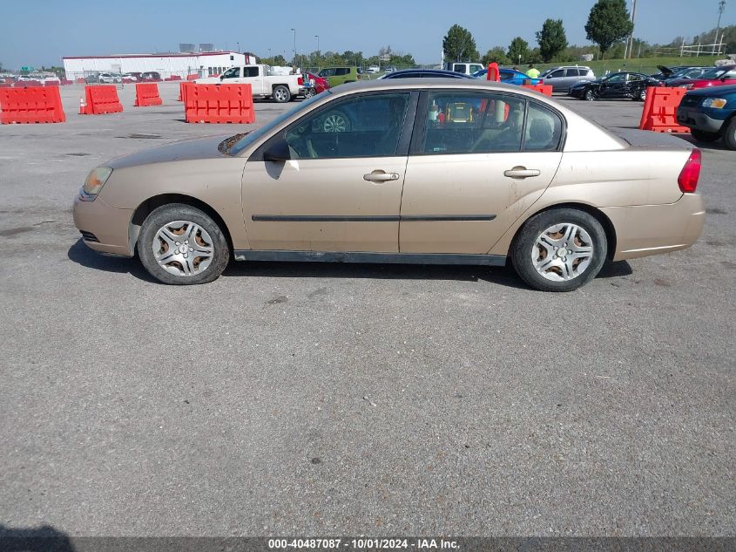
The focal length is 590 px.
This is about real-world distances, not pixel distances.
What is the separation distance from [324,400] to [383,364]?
536 mm

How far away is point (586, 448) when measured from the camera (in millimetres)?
2887

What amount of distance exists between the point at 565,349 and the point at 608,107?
25.0 meters

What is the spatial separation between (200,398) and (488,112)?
3000 mm

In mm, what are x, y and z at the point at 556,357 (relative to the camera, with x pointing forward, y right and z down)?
(3756, 1189, 518)

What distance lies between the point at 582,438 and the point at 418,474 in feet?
2.91

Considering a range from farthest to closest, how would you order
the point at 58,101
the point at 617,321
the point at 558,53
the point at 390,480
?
the point at 558,53
the point at 58,101
the point at 617,321
the point at 390,480

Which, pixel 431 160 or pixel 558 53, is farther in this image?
pixel 558 53

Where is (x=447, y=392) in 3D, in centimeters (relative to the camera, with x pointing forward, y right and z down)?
(336, 45, 66)

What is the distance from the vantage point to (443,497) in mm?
2562

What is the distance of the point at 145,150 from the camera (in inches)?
216

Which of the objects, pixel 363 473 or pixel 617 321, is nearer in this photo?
pixel 363 473

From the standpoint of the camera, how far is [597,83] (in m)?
30.7

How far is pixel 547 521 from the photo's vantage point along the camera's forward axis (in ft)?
7.99

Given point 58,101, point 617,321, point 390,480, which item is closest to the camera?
point 390,480

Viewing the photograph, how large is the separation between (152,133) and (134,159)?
474 inches

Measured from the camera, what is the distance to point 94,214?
4.93m

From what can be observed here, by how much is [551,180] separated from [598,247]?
0.66m

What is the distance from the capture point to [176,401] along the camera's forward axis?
10.7 ft

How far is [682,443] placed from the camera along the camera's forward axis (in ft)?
9.61

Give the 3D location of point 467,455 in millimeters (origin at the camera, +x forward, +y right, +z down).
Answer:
(2834, 474, 856)

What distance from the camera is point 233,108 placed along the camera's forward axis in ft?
59.8
